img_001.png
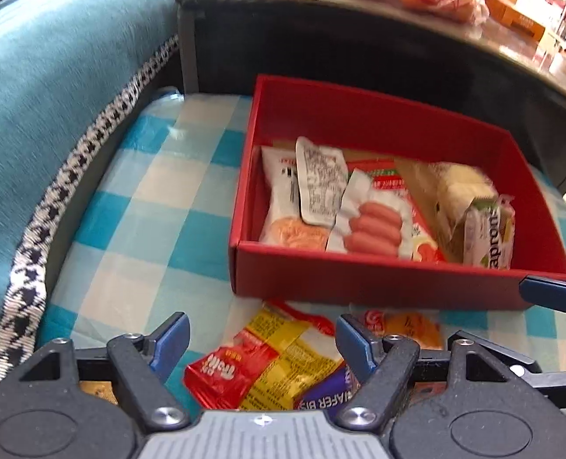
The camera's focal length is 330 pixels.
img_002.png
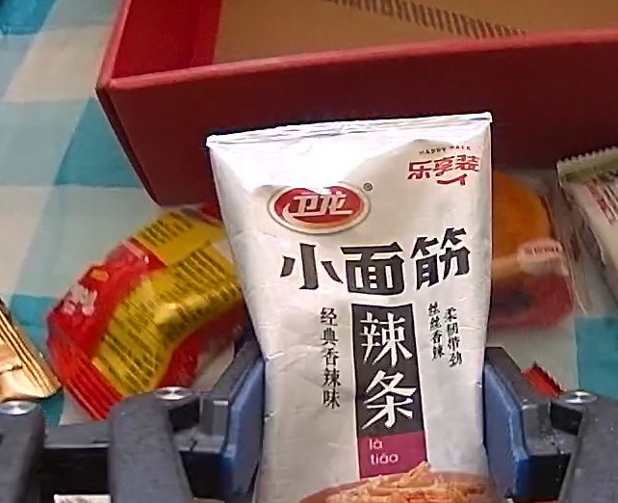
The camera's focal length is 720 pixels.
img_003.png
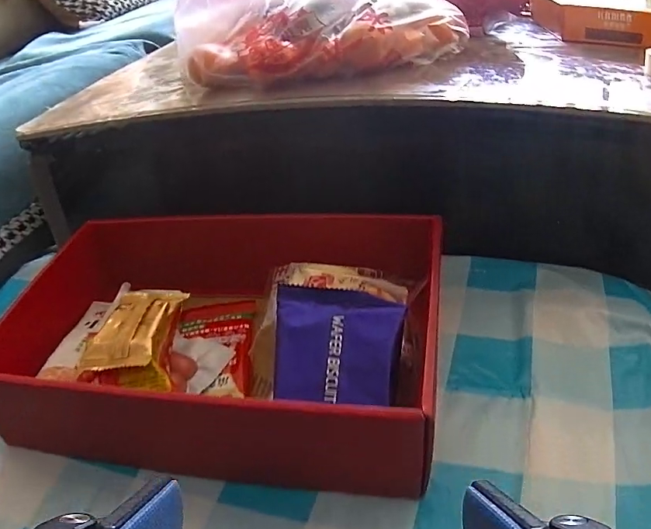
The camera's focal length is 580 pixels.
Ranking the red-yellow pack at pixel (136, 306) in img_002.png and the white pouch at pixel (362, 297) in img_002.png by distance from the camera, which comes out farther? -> The red-yellow pack
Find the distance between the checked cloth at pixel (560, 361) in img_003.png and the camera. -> 35.2 centimetres
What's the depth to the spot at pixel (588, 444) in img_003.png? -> 29.6 centimetres
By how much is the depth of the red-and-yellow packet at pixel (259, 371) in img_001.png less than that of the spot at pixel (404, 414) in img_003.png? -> 8.1 centimetres
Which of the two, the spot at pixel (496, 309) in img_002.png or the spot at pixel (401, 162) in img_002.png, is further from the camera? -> The spot at pixel (496, 309) in img_002.png
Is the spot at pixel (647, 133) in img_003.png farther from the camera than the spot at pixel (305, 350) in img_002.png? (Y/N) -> Y
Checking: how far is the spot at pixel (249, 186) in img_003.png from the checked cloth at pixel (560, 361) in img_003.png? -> 27.0 centimetres
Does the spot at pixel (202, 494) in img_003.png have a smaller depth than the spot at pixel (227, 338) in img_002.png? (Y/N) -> N
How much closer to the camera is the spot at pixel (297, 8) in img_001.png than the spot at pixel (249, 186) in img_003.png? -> 20.6 centimetres
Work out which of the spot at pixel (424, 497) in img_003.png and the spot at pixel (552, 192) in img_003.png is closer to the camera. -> The spot at pixel (424, 497) in img_003.png
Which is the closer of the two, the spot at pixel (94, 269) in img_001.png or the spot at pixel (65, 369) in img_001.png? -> The spot at pixel (65, 369) in img_001.png
